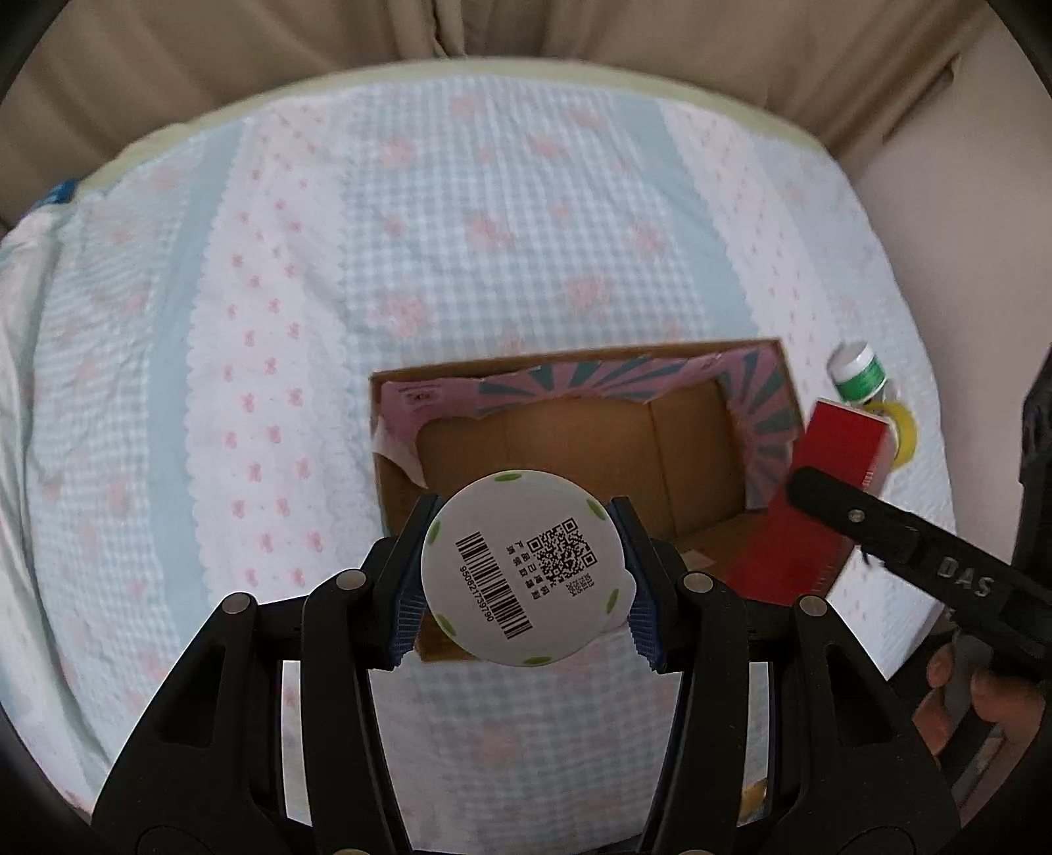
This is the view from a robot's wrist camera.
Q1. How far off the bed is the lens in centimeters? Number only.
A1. 32.2

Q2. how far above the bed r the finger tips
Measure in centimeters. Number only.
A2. 18.9

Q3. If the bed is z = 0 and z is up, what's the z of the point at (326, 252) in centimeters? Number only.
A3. 0.0

